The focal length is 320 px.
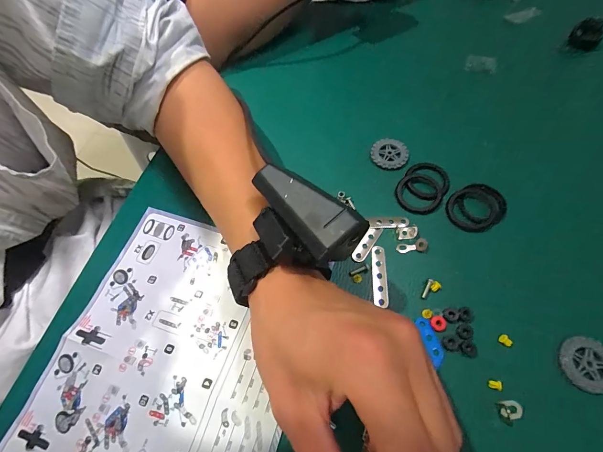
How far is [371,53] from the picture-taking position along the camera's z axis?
37.6 cm

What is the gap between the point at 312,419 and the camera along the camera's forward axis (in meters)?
0.145

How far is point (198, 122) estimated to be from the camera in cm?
23.8

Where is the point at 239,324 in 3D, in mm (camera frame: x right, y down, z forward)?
(-45, 71, 229)

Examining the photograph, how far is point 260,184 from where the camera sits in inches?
7.52

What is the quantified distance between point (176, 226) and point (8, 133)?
0.506 feet

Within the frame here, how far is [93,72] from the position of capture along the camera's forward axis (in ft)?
0.739

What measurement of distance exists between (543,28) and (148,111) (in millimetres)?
446

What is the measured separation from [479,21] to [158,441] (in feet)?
1.751

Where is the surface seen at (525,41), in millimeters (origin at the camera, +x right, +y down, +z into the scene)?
(268, -221, 379)

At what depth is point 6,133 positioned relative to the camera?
261 millimetres

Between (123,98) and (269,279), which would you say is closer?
(269,279)

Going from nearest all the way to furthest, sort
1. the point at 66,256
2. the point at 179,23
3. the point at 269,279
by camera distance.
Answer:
the point at 269,279 → the point at 179,23 → the point at 66,256

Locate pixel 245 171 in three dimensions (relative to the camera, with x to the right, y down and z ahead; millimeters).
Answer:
(-40, -39, 226)

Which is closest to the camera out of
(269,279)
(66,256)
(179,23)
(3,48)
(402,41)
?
(269,279)

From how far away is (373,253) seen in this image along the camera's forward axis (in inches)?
9.80

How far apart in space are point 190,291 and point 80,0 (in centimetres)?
20.8

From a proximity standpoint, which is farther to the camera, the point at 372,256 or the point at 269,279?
the point at 372,256

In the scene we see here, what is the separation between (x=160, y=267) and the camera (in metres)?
0.254

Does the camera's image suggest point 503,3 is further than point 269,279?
Yes

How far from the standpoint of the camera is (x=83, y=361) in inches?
8.64

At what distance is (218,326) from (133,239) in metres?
0.109

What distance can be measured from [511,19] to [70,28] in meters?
0.458
